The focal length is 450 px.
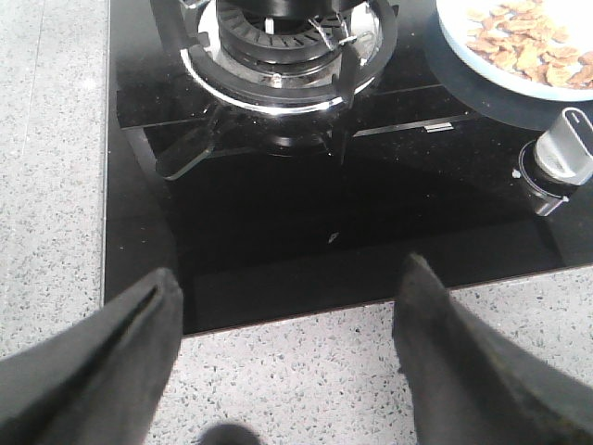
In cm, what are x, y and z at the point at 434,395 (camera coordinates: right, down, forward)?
(2.8, 4.0, 9.4)

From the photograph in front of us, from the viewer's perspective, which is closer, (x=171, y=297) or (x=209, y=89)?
(x=171, y=297)

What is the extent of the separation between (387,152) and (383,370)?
0.153m

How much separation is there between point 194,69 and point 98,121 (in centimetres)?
8.5

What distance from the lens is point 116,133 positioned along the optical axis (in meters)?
0.345

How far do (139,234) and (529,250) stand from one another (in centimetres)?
25.5

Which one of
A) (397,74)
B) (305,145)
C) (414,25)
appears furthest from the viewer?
(414,25)

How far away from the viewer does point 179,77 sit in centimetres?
37.4

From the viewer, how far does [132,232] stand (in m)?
0.302

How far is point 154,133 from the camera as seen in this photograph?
1.130 feet

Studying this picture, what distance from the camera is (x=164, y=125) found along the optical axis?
0.348 metres

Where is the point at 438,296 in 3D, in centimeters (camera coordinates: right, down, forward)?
(3.0, 2.0, 9.6)

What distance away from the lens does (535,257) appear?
29.4 centimetres

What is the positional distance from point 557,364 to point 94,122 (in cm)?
35.3

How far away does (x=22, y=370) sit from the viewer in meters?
0.067

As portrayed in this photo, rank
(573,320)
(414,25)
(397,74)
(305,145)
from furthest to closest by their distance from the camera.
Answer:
(414,25), (397,74), (305,145), (573,320)

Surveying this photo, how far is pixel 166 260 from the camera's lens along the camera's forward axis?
29.2 centimetres

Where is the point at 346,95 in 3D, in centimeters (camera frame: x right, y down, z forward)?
(3.7, -8.2, 34.7)

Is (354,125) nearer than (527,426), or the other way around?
(527,426)

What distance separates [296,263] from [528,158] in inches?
7.32

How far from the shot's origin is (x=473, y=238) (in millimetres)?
301

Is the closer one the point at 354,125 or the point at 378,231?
the point at 378,231

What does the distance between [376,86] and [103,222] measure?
0.231m
